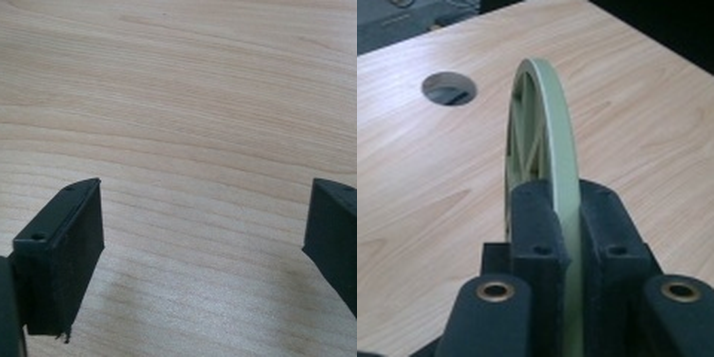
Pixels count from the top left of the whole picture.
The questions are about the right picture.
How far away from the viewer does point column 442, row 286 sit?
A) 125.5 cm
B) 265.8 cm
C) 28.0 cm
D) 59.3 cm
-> C
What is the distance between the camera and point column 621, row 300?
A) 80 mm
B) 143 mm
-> A
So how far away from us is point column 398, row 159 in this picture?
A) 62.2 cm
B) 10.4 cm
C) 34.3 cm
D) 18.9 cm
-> C
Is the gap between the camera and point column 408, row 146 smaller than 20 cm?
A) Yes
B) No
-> B
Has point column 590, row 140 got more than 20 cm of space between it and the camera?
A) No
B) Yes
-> B
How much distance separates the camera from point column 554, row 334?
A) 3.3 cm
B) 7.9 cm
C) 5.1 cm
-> B
